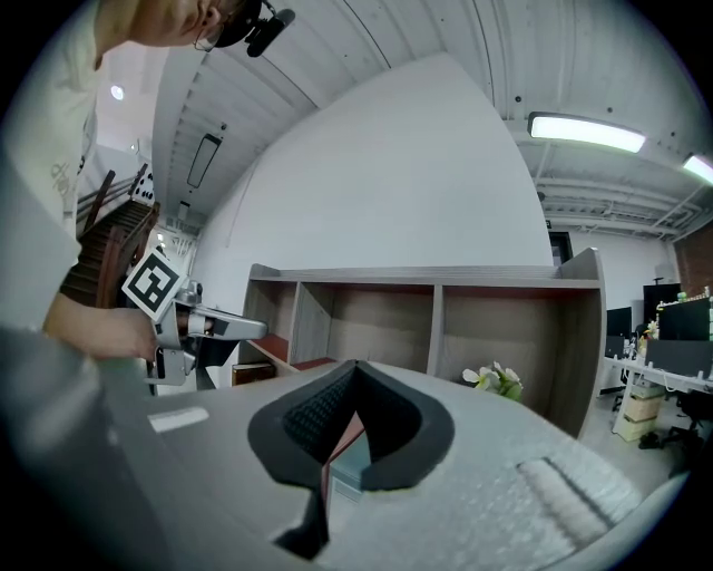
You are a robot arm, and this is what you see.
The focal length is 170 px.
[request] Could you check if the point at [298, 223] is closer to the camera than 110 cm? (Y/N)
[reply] Y
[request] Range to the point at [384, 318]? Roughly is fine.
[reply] It's about 40 cm away.
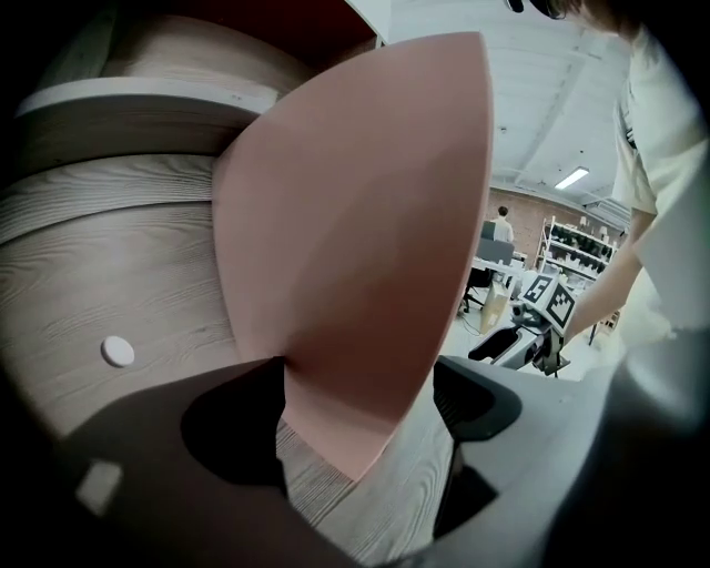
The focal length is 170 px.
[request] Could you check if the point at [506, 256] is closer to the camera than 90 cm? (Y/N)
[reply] N
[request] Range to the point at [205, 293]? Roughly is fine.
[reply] It's about 18 cm away.
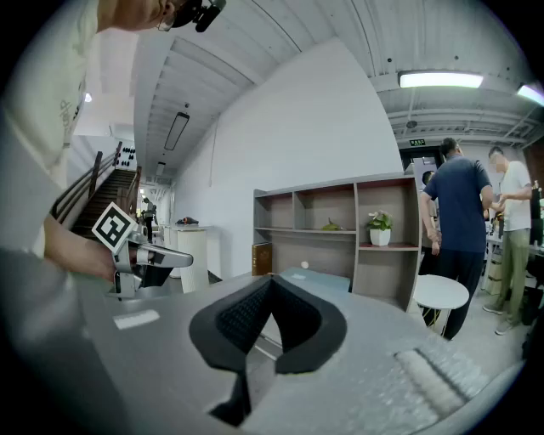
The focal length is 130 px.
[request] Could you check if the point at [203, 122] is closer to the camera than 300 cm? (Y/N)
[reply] Y
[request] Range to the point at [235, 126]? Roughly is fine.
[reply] It's about 139 cm away.
